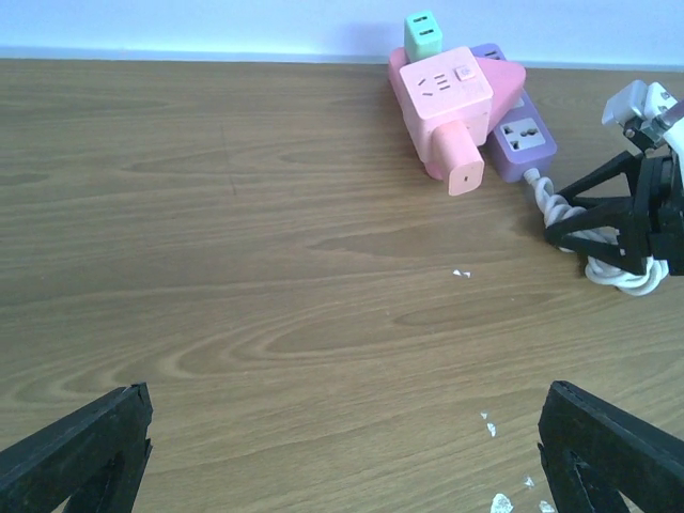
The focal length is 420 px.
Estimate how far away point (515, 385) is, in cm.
31.7
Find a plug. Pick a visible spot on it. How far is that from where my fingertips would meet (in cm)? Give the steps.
Where the fingertips would meet: at (343, 411), depth ≈ 9.5 cm
Plug: at (421, 31), depth ≈ 37.2 cm
Forward = object depth - fingertip depth = 37.2 - 9.5 = 27.7 cm
Right of the fingertips ≈ 7.2 cm
Down from the fingertips ≈ -23.9 cm
Total distance = √(forward² + right² + down²) = √(27.7² + 7.2² + (-23.9)²) = 37.3 cm
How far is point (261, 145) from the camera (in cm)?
36.9
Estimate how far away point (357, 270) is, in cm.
33.2
